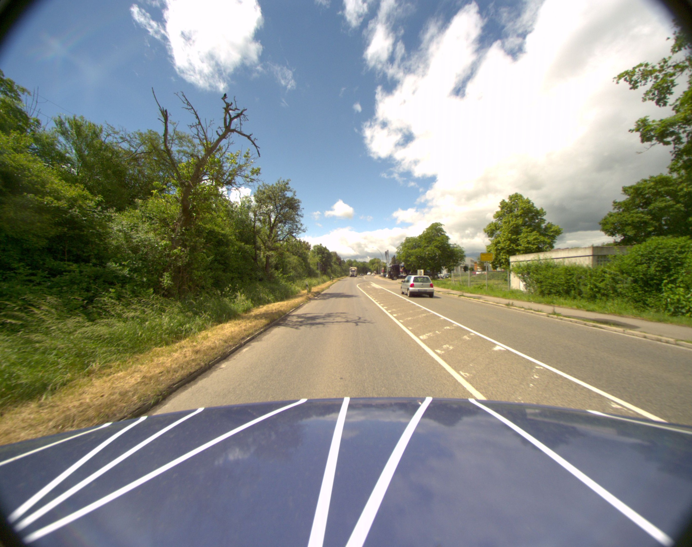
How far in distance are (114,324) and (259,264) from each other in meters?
12.2

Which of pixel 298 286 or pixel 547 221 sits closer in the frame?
pixel 298 286

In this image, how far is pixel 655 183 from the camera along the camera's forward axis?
2258 cm

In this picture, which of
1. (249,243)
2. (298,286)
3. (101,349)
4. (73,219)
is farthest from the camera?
(298,286)

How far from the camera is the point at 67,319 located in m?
5.43

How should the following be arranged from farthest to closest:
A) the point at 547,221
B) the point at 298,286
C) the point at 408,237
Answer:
1. the point at 408,237
2. the point at 547,221
3. the point at 298,286

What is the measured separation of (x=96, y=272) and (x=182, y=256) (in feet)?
7.22

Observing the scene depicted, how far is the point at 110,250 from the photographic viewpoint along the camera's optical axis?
805 cm

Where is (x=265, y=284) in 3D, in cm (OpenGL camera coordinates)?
(-571, -57, -1689)

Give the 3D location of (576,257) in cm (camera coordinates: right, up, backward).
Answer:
(1468, 121, -1560)

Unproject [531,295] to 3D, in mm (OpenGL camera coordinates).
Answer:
(10858, -1109, -14347)

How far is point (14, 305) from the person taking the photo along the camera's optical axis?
491 cm

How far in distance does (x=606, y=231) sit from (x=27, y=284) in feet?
137

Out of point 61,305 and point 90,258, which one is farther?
point 90,258

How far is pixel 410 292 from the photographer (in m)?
14.9

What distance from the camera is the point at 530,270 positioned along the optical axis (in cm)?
1490

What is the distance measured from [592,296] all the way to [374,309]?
10.0 m

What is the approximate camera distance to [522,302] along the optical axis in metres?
13.4

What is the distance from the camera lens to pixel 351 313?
1015 cm

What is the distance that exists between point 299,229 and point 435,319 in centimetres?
1349

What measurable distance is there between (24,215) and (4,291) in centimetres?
205

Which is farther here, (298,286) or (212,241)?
(298,286)

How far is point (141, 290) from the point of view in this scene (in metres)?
7.27
